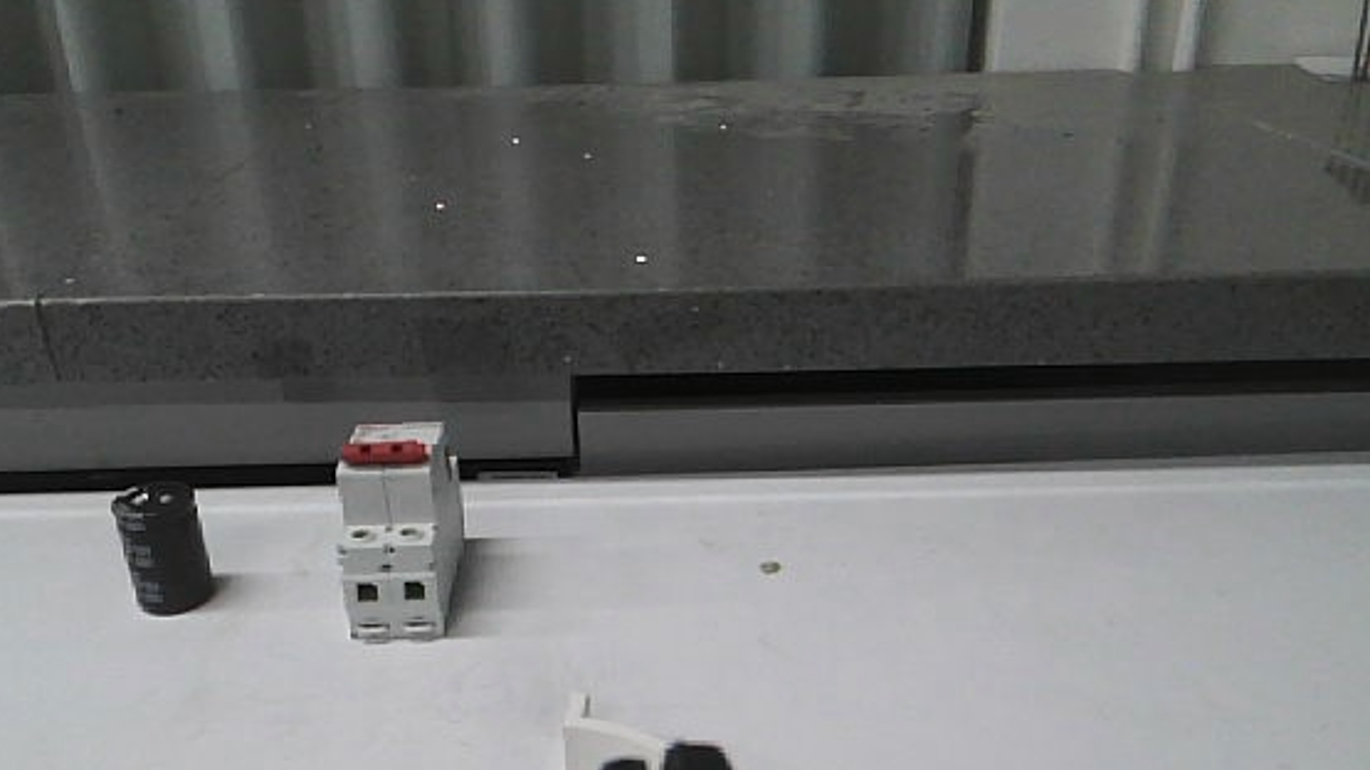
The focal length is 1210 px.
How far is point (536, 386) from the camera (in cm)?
56.9
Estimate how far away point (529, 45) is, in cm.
99.3
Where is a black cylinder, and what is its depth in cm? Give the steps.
Position in the image: (156, 517)
Edges: (148, 483), (181, 613)
Span in the image = √((181 - 148)² + (613 - 483)²) = 134 px
Actual span ≈ 5.3 cm
Distance = focal length · actual span / span in the image = 1210 · 5.3 / 134 = 47.9 cm
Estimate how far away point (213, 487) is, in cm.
58.9
